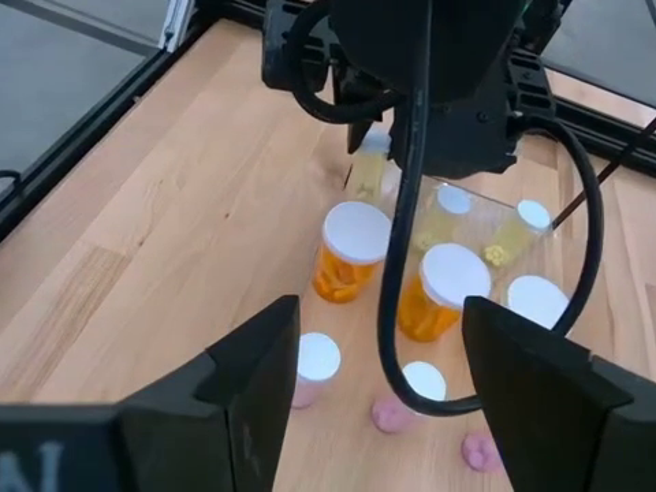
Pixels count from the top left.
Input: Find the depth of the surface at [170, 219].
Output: about 38.9 cm
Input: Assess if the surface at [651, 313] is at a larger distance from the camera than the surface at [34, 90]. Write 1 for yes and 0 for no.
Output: 0
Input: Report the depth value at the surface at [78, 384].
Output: about 29.8 cm
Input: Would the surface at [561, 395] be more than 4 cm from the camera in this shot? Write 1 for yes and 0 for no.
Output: 1
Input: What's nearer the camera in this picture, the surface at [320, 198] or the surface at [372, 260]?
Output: the surface at [372, 260]
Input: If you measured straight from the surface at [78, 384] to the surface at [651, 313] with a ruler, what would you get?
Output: about 51.2 cm
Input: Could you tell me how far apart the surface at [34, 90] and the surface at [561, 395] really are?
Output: about 195.9 cm
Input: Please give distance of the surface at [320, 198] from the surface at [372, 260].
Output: about 17.7 cm
